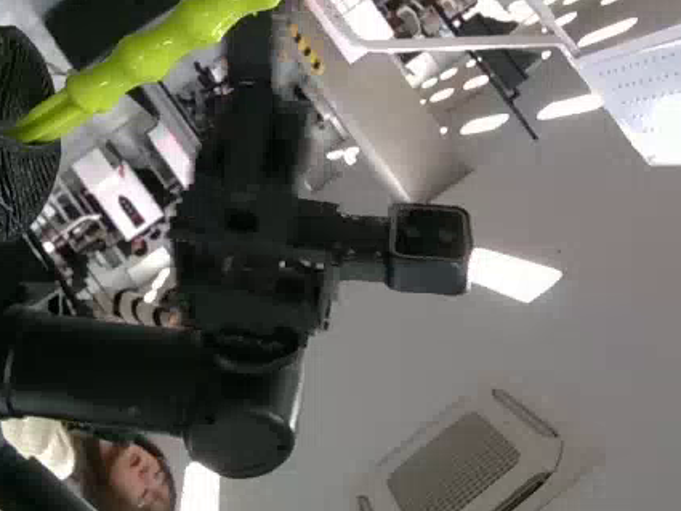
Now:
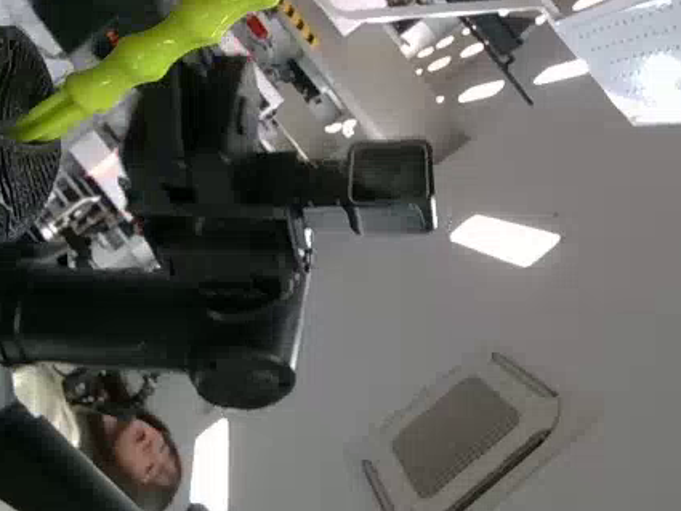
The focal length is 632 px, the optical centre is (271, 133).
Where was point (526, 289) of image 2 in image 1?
[529, 326]
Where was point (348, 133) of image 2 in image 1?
[350, 161]
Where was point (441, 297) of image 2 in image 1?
[441, 330]
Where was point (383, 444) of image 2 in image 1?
[380, 481]
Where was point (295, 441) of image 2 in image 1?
[289, 472]
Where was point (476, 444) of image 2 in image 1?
[475, 483]
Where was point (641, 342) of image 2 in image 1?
[645, 383]
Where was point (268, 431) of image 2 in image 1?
hidden
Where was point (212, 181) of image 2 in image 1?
[260, 208]
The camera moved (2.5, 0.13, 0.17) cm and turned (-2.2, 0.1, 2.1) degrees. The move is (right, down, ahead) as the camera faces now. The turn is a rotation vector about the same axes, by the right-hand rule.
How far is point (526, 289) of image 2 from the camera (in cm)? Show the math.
Same point in image 1: (529, 326)
Lens distortion: small
Corrected for the turn = (529, 326) rotated by (2.2, -0.1, -2.1) degrees = (531, 290)
Parallax in x = 531 - 526 = 5 px, too small to triangulate
Depth ≈ 321.3 cm
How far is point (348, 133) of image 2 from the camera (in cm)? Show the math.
Same point in image 1: (350, 161)
Lens distortion: small
Corrected for the turn = (350, 161) rotated by (2.2, -0.1, -2.1) degrees = (349, 134)
Parallax in x = 349 - 348 = 1 px, too small to triangulate
Depth ≈ 772.9 cm
